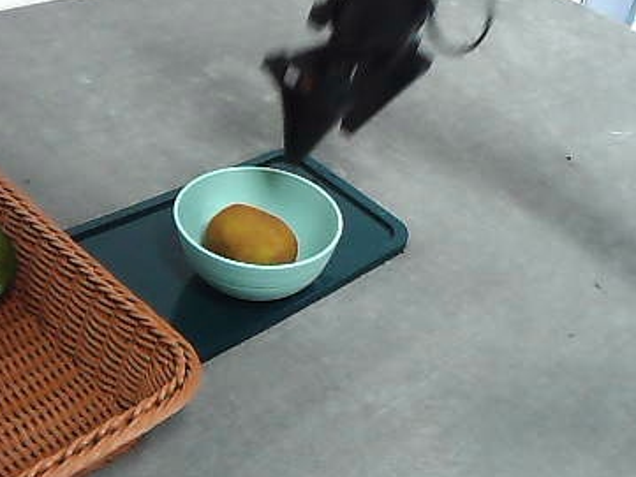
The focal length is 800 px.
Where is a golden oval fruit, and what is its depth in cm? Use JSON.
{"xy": [251, 233], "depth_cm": 57.1}
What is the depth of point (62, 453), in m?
0.396
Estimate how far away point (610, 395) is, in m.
0.576
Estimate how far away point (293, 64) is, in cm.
57.8
